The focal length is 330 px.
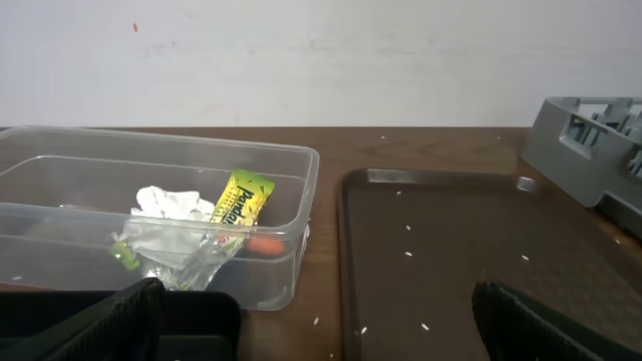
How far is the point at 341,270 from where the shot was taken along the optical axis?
31.3 cm

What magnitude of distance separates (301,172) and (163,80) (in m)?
0.368

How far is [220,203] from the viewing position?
328 millimetres

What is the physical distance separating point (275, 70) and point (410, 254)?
1.262ft

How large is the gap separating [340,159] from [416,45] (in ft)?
0.810

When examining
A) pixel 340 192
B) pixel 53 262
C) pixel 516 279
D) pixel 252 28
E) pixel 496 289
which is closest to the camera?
pixel 496 289

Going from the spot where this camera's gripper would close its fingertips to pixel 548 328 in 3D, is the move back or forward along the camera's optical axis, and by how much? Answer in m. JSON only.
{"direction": "back", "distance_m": 0.028}

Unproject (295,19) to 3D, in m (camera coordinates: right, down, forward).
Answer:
(-0.045, -0.258, 0.518)

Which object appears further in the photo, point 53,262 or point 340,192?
point 340,192

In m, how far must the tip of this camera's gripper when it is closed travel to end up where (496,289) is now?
0.048

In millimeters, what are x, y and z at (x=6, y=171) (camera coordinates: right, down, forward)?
(-312, -9, 317)

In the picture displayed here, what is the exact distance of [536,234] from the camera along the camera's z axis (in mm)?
375

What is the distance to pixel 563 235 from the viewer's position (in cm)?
37.6

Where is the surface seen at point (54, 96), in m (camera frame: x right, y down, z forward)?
(-0.450, -0.141, 0.540)

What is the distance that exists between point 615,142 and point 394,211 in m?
0.284

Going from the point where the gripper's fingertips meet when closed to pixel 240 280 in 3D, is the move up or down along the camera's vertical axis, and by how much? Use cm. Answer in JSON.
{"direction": "down", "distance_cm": 4.3}

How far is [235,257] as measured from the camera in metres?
0.235

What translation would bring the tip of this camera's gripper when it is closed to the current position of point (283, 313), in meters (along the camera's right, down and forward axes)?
(-0.033, 0.078, 0.178)

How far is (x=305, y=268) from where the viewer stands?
0.316 m

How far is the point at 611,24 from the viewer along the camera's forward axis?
1.894ft

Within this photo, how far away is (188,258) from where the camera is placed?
240mm

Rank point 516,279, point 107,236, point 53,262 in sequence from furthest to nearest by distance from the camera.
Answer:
point 516,279 → point 53,262 → point 107,236

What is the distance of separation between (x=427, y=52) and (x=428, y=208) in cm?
30.8

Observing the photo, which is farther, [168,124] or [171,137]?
[168,124]

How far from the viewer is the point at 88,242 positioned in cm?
23.7

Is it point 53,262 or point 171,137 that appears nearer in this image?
point 53,262

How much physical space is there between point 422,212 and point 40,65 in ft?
2.048
